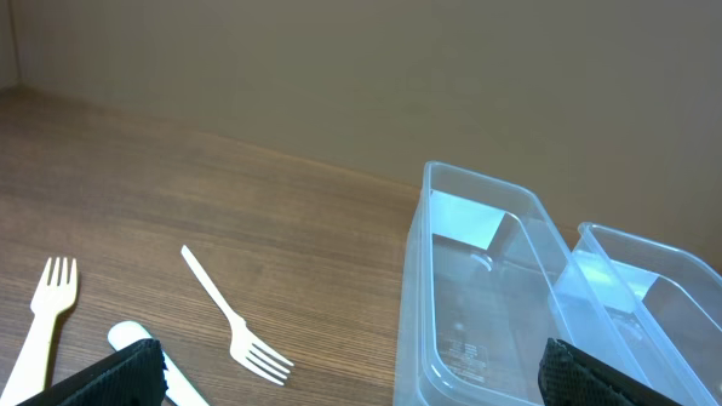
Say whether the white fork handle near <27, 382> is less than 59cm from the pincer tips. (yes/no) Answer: Yes.
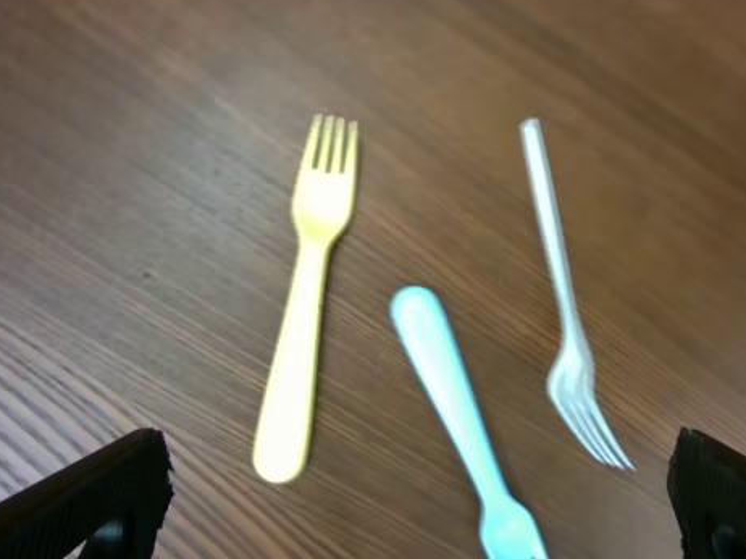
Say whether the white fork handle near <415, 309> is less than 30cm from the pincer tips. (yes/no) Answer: Yes.
